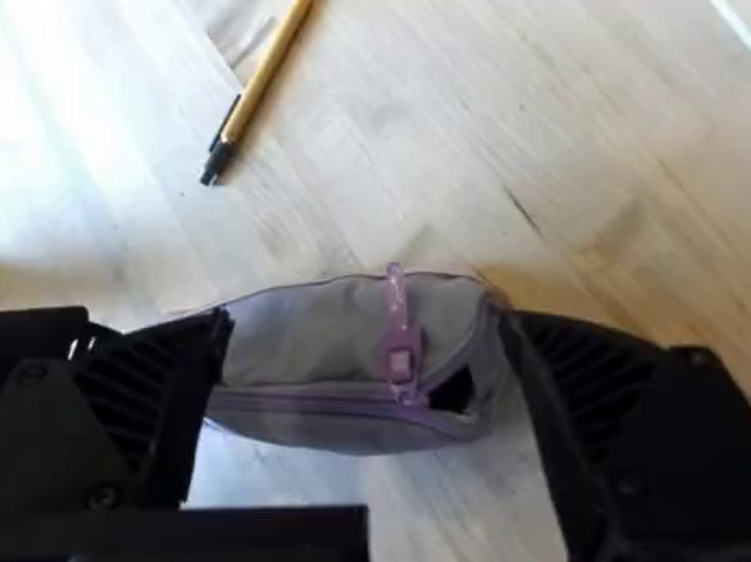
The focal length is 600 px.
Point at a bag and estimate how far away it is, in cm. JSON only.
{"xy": [366, 369], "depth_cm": 25.4}
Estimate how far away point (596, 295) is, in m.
0.302
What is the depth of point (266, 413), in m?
0.269
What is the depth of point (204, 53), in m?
0.430
